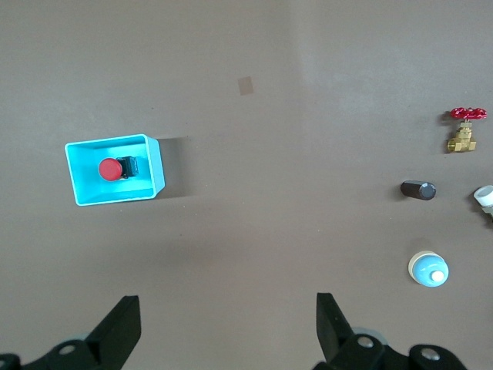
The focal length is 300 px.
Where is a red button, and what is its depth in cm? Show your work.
Location: (110, 167)
Opposite edges: (98, 169), (122, 169)
Apparent size = 122 - 98 = 24 px
Actual size ≈ 3.9 cm
Depth = focal length * actual size / apparent size = 300 * 3.9 / 24 = 48.8 cm
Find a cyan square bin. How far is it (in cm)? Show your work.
Location: (88, 169)
Opposite edges: (71, 175), (161, 164)
Apparent size = sqrt((161 - 71)^2 + (175 - 164)^2) = 91 px
Actual size ≈ 15.2 cm
Depth = focal length * actual size / apparent size = 300 * 15.2 / 91 = 50.1 cm
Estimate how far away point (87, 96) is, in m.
0.56
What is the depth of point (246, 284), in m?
0.59
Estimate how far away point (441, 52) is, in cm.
50.6
